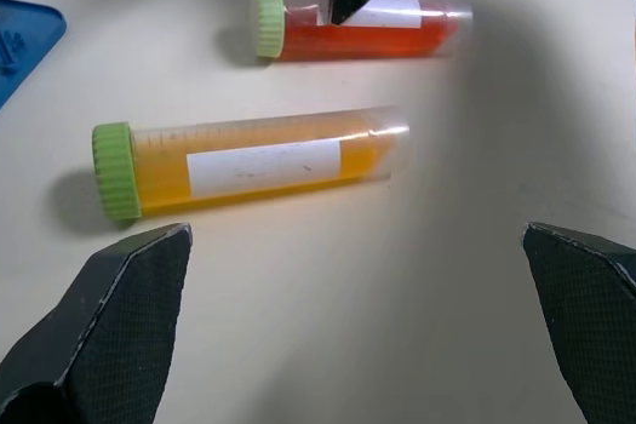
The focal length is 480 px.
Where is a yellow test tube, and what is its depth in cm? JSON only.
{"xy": [165, 168], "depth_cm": 16.2}
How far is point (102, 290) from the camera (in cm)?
6.7
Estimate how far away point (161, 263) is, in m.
0.09
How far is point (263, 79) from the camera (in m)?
0.23
